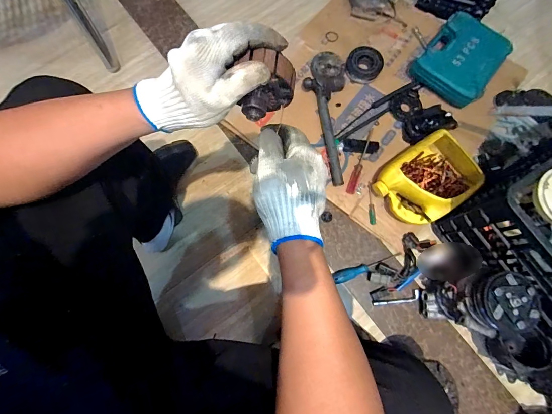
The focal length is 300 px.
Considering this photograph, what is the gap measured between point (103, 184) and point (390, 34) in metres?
0.984

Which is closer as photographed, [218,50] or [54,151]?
[218,50]

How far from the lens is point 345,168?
0.831 meters

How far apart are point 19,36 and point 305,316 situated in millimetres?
1244

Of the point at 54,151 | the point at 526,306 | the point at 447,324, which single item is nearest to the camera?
the point at 54,151

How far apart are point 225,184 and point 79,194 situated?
46.5cm

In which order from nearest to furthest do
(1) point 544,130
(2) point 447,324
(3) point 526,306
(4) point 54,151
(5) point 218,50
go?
(5) point 218,50 < (4) point 54,151 < (3) point 526,306 < (2) point 447,324 < (1) point 544,130

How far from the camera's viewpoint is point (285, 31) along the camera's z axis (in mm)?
955

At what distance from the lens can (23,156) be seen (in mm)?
287

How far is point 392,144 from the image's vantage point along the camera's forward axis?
0.843 metres

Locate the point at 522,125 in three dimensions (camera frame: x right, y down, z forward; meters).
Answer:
(0.722, -0.239, 0.869)

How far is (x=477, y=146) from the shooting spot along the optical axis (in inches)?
33.35

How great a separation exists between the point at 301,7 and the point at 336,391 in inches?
44.42

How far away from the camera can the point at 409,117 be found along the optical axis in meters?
0.844

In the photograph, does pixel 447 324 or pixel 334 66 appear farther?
pixel 334 66

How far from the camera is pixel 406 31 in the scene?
95.9 centimetres

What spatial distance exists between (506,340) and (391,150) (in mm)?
527

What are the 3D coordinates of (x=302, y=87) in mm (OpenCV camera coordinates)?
(81, -361, 895)

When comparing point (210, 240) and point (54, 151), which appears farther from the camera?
point (210, 240)

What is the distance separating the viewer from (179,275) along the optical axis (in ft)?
2.542

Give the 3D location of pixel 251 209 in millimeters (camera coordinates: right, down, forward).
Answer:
(-67, 8, 815)

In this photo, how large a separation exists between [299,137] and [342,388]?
0.770ft

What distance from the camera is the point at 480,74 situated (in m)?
0.837
